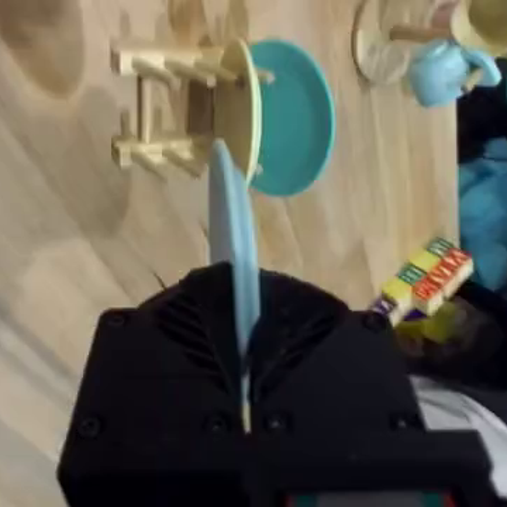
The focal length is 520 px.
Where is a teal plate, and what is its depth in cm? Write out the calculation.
Location: (299, 106)
Edges: (292, 44), (292, 195)
Size in pixels = 195 - 44 = 151 px
Physical size ~ 10.6 cm
Distance from the camera = focal length * physical size / size in pixels = 520 * 10.6 / 151 = 36.5 cm
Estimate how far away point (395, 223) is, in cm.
66.6
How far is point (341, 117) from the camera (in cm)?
52.6
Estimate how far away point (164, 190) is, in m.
0.44
